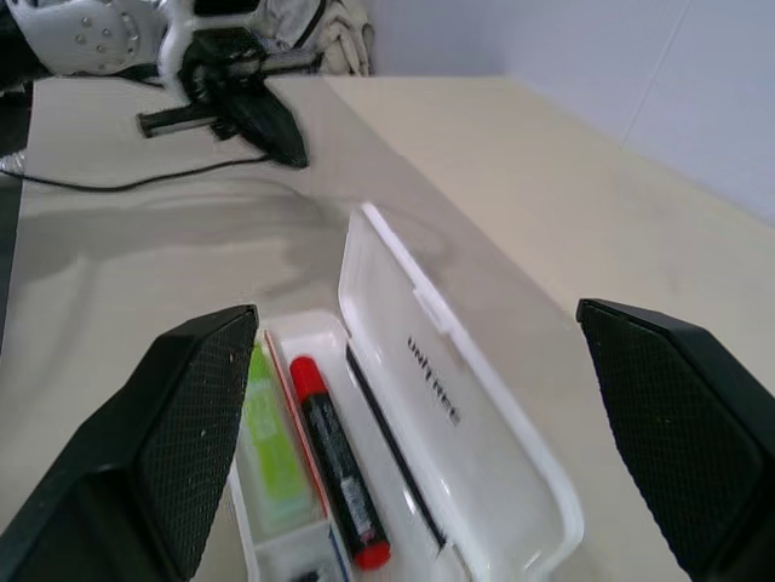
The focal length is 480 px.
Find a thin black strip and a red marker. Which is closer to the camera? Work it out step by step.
Thin black strip: at (400, 460), depth: about 25.3 cm
Red marker: at (365, 536), depth: about 21.6 cm
Depths: 21.6 < 25.3
Closer to the camera: red marker
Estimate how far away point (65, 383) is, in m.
0.273
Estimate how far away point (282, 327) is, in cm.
31.3
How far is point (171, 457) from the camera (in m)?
0.064
